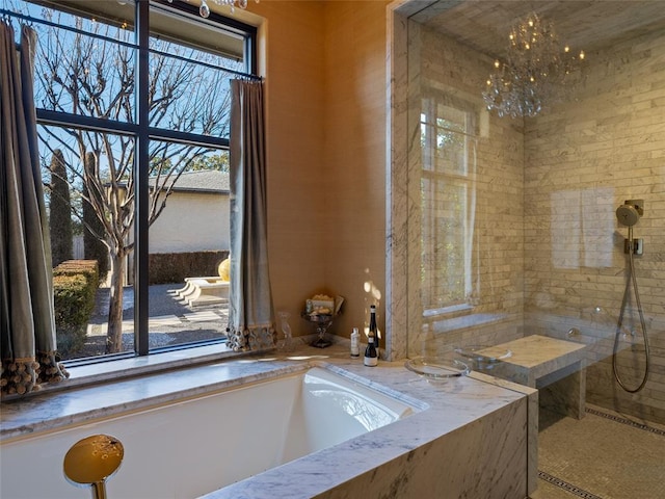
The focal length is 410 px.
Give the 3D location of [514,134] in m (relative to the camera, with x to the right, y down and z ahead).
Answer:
(1.22, -0.77, 2.71)

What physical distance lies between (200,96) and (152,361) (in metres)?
1.66

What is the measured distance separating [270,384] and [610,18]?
275 cm

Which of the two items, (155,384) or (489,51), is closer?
(155,384)

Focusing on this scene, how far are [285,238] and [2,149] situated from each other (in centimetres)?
156

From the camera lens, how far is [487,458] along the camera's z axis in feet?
5.62

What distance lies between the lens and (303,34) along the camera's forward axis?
2.86 metres

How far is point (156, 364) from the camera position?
2.29 meters

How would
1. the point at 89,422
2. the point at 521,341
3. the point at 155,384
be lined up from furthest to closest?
the point at 521,341, the point at 155,384, the point at 89,422

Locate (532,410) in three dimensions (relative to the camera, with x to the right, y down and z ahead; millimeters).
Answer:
(946, 760, 1928)

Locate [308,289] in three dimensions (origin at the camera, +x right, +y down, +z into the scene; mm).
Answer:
(-175, 287, 2918)

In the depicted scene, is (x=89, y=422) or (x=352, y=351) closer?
(x=89, y=422)

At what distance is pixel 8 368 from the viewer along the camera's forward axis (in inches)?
72.5

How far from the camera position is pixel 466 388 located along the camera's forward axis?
203 centimetres

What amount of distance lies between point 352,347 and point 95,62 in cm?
223

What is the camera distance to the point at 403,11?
2434 millimetres

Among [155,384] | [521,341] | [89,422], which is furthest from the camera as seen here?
[521,341]

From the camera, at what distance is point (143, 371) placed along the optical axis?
2.25 metres

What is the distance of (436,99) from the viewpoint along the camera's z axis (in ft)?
8.61

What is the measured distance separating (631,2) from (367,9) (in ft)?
4.75

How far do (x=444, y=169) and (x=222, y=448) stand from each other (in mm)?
2097

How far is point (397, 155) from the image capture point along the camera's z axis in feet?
8.13
